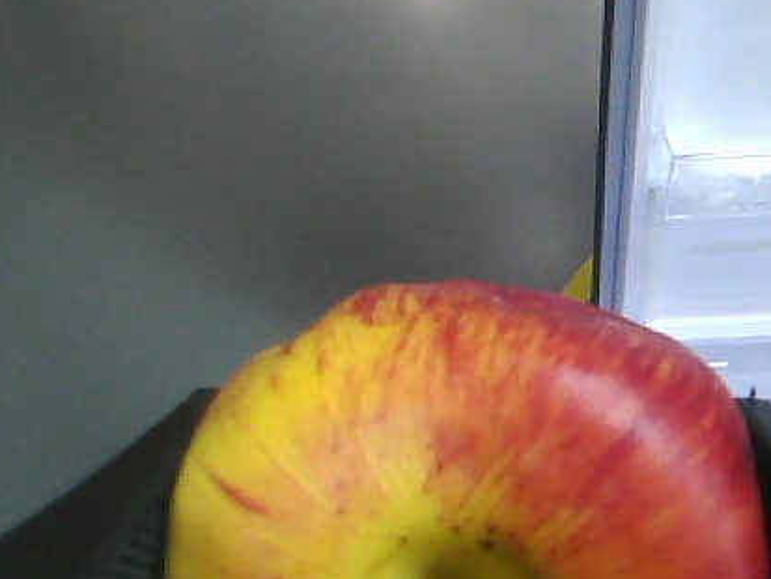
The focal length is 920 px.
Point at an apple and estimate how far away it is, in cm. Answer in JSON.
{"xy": [475, 494], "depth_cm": 9.1}
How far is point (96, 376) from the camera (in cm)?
166.0
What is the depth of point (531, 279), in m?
1.722
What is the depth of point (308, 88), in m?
2.223
